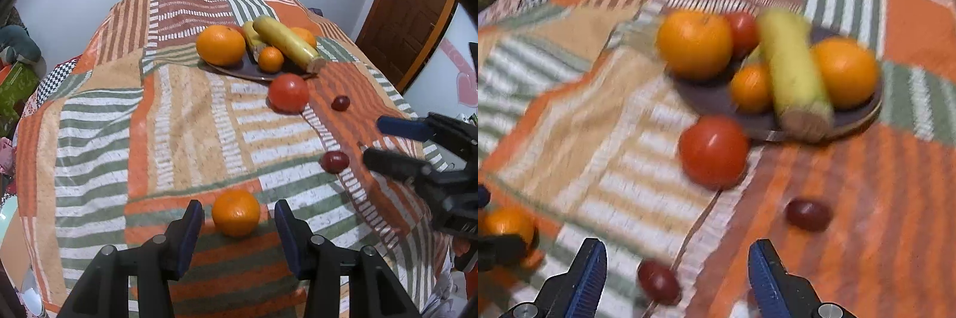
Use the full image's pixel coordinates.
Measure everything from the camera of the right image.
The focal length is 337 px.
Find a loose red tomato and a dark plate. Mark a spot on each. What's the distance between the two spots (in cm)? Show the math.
Loose red tomato: pixel (713, 150), depth ≈ 20.0 cm
Dark plate: pixel (859, 122), depth ≈ 21.6 cm
Difference across the image ≈ 11.3 cm
Depth difference = 21.6 − 20.0 = 1.6 cm
Straight-line distance = √(difference across the image² + depth difference²) = √(11.3² + 1.6²) = 11.4 cm
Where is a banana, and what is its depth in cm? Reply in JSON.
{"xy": [794, 74], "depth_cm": 20.4}
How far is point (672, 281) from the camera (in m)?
0.164
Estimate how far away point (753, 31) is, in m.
0.285
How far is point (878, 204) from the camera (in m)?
0.184
